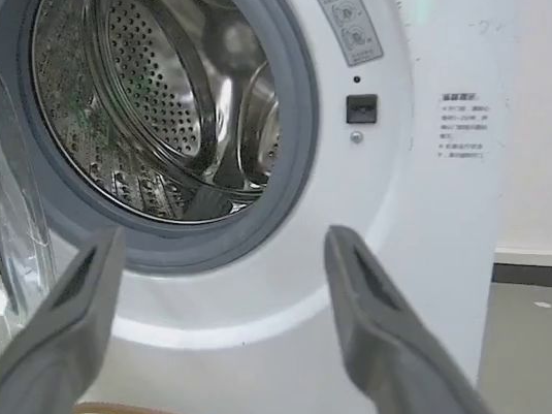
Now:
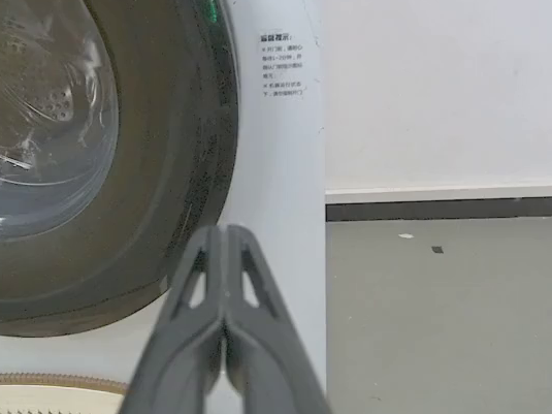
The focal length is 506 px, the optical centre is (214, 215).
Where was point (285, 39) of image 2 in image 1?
[470, 99]
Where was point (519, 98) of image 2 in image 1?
out of view
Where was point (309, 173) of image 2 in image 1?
[479, 237]
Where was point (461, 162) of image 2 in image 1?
out of view
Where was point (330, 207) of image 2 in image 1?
hidden
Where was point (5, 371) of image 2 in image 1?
[121, 401]
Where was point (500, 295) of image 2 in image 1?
out of view
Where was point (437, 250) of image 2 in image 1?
out of view
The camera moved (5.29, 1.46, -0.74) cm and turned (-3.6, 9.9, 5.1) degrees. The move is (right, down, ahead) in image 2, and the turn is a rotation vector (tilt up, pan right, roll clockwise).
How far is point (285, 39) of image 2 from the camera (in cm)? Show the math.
In image 1: (470, 99)
Lens distortion: small
Without the rotation = (470, 99) rotated by (3.6, -9.9, -5.1) degrees = (360, 56)
Parallax in x = 360 - 285 = 75 px
Pixels from centre = 360 - 214 = 146 px
Depth = (focal length · move right - pixels from centre · move ahead) / parallax = (506 · 5.29 - 146 · (-0.74)) / 75 = (2676.74 - (-108.04)) / 75 = 2784.78 / 75 = 37.1 cm
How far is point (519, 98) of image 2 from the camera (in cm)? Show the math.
In image 1: out of view, so can't triangulate
Depth by eye ≈ 86.8 cm
